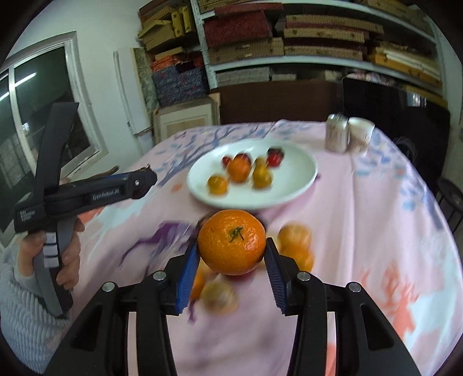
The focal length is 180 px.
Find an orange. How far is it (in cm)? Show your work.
Location: (232, 239)
Edge pixels: (197, 242), (265, 242)
Span in the image = 265 - 197 = 68 px
Physical span ≈ 4.2 cm
Distance from the camera = focal length · physical span / span in the image = 180 · 4.2 / 68 = 11.1 cm
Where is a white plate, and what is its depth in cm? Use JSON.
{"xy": [296, 173], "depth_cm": 33.7}
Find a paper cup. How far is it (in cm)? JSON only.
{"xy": [360, 128], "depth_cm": 31.7}
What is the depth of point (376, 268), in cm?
15.8
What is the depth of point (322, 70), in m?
0.84
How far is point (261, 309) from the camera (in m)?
0.17
